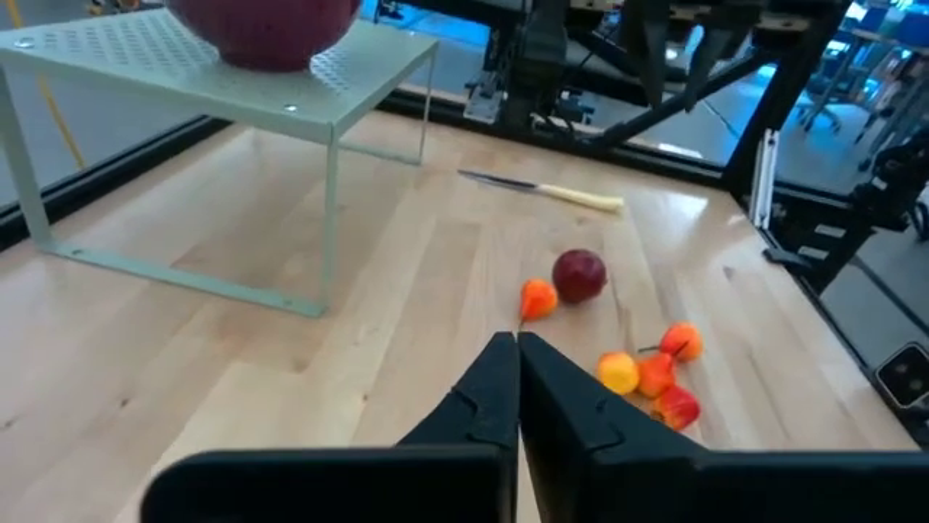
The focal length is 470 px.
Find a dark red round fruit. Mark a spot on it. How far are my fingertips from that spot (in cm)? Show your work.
Where the fingertips would meet: pixel (511, 348), depth ≈ 11.0 cm
Dark red round fruit: pixel (578, 270), depth ≈ 40.7 cm
Forward = object depth - fingertip depth = 40.7 - 11.0 = 29.7 cm
Right of the fingertips ≈ 8.5 cm
Down from the fingertips ≈ -1.5 cm
Straight-line distance = √(forward² + right² + down²) = √(29.7² + 8.5² + (-1.5)²) = 30.9 cm
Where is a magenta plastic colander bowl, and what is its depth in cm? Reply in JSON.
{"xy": [269, 37], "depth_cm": 29.9}
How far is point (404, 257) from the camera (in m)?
0.439
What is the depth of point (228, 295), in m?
0.355
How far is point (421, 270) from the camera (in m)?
0.429
